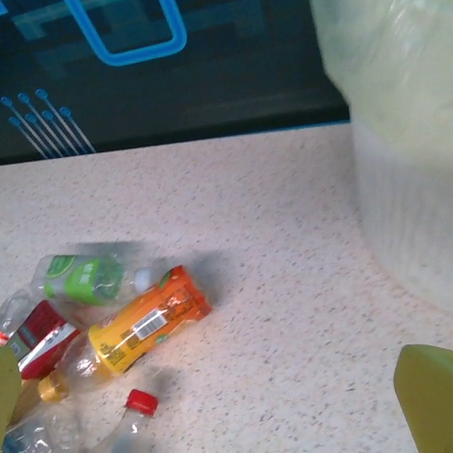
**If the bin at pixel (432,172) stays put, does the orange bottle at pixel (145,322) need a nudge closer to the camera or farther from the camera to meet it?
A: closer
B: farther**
A: closer

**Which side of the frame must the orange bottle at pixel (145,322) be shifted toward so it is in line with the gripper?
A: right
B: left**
A: right

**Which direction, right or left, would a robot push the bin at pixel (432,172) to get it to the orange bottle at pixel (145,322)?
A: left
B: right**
A: left

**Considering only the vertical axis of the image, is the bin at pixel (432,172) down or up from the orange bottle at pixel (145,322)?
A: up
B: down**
A: up

